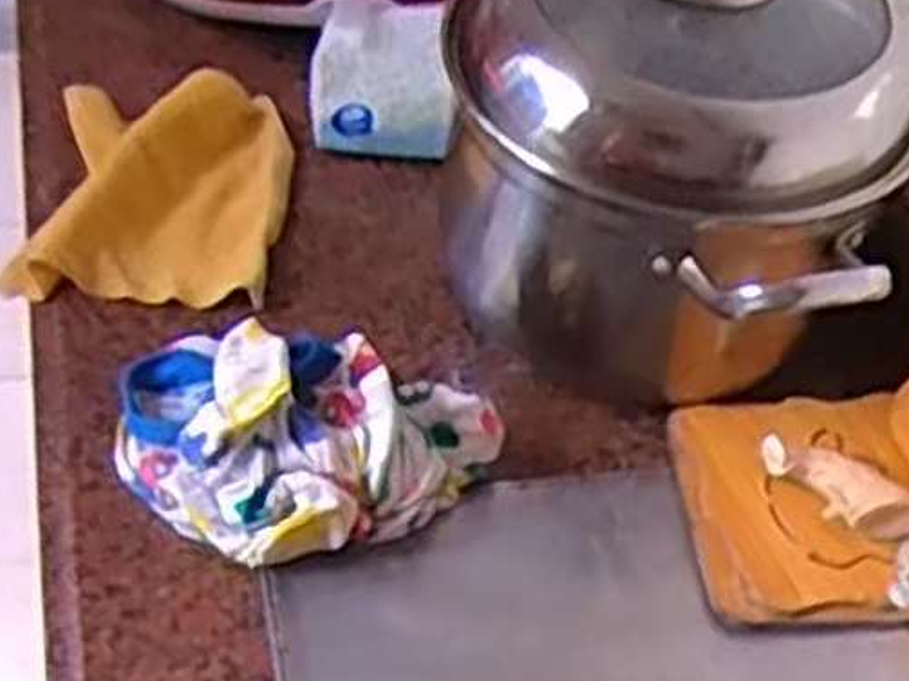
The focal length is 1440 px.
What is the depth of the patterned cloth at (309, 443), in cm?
69.4
